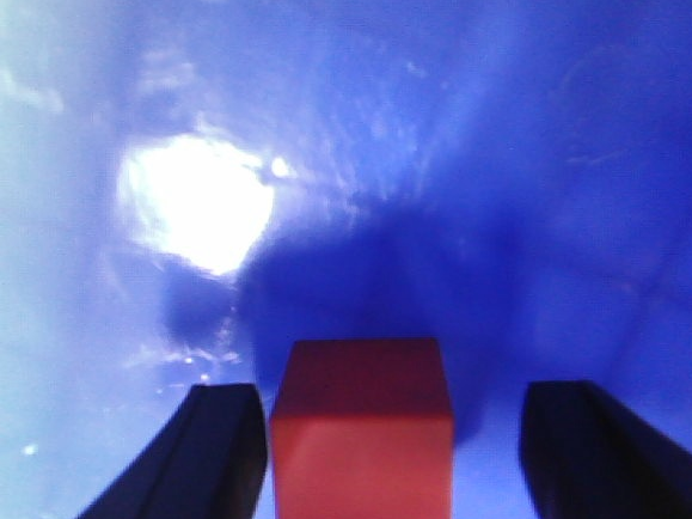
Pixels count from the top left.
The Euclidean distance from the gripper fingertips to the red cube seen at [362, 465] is 1.1 centimeters.
